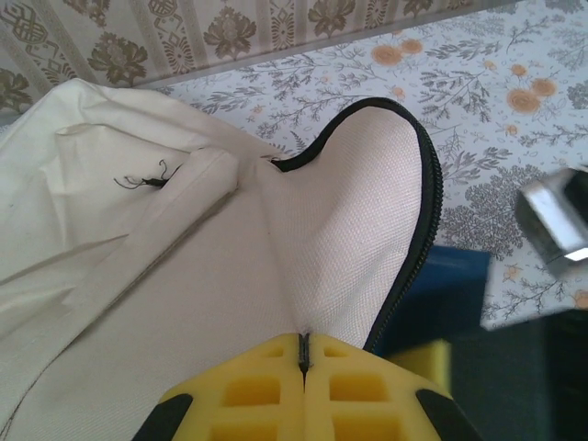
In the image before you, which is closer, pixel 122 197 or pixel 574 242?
pixel 574 242

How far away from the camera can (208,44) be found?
460 mm

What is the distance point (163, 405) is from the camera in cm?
6.0

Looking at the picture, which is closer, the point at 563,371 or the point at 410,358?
the point at 563,371

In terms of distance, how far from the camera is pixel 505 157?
15.99 inches

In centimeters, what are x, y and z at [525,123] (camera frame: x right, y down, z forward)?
(27.6, -11.8, 42.9)

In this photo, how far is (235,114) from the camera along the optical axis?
1.406 ft

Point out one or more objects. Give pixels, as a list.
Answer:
- backpack (183, 276)

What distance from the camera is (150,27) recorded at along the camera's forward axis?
415mm

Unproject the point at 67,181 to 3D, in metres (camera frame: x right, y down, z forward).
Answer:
(-0.211, -0.036, 0.325)

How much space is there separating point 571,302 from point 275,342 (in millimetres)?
366

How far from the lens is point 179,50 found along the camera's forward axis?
0.452 m

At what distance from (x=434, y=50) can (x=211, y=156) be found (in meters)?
0.354

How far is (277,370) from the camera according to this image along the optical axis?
71mm

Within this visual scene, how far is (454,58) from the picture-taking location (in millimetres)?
478

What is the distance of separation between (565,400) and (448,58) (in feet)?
1.537

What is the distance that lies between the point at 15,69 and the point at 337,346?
503 millimetres

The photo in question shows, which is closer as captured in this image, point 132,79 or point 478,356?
point 478,356
